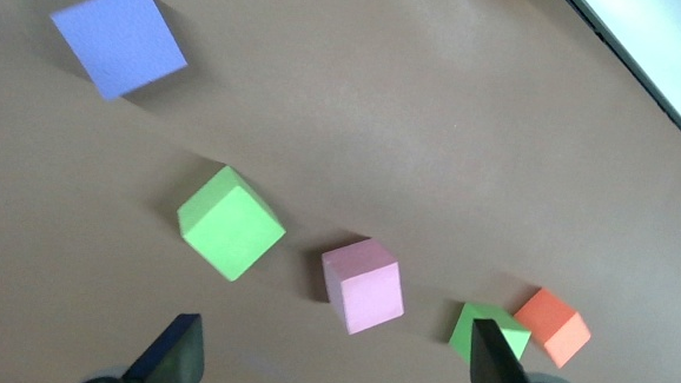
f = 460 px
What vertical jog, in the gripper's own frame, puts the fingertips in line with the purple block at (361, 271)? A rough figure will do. It's 6 centimeters down in the gripper's frame.
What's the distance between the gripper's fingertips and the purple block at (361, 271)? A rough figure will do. Roughly 27 centimeters.
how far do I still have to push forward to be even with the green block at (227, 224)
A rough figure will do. The green block at (227, 224): 20 centimeters.
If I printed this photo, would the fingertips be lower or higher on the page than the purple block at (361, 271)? The fingertips are lower in the photo.
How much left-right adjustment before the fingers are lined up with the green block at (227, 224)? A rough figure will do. Just about 10 centimeters left.
